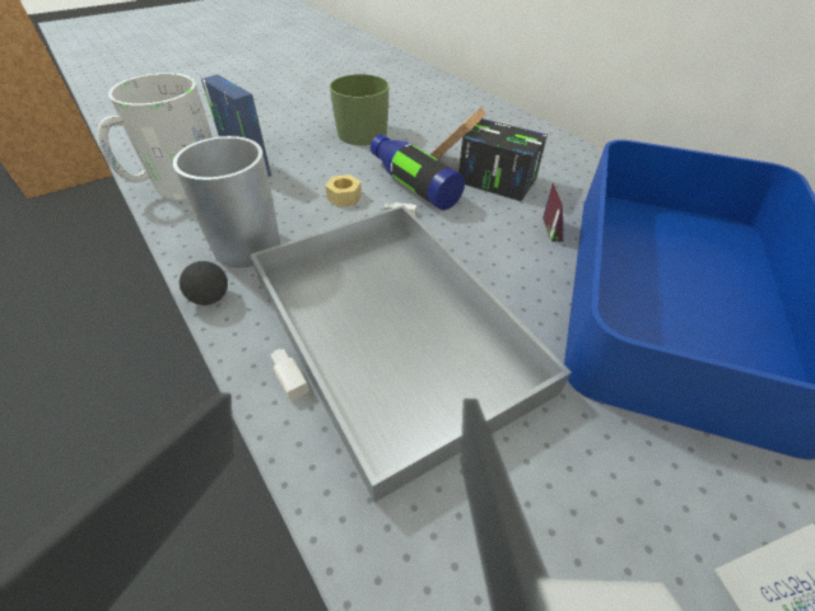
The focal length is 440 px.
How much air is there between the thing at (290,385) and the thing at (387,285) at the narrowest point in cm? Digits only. 0.5
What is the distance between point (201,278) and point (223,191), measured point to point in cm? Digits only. 8.1
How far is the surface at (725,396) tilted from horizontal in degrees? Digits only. 90
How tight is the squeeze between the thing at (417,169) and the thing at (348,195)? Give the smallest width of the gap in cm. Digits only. 4.5
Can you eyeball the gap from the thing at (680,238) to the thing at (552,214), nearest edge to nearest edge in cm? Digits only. 1.7
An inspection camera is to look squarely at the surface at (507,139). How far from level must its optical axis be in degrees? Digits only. 90
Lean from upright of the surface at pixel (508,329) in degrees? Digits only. 1
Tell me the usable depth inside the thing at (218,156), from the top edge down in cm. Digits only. 10.0
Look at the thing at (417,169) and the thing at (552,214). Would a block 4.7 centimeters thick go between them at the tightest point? Yes
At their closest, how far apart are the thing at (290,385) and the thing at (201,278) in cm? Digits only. 8.7
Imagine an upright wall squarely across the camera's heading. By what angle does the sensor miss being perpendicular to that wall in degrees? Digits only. 43
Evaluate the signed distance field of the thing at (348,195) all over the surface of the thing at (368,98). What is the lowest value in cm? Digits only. 11.4
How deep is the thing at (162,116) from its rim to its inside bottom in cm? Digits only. 11.0
